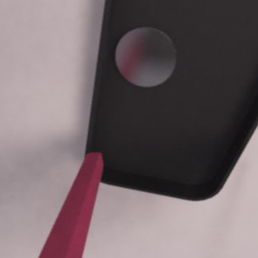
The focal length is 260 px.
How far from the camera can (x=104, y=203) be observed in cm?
15.5

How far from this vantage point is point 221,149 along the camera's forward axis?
119 millimetres

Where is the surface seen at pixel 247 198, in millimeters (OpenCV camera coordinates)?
(68, 40, 140)

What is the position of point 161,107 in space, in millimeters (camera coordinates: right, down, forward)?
(14, -9, 111)

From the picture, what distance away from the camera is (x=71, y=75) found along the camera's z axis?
11.1cm

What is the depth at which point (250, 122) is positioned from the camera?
10.1cm

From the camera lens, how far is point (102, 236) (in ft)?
0.572

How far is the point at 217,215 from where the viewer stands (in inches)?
5.94

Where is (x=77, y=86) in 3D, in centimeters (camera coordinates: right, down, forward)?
(-2.2, -1.8, 11.4)

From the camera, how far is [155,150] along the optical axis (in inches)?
4.90

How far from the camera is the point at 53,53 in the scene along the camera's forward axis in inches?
4.19

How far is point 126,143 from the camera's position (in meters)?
0.124
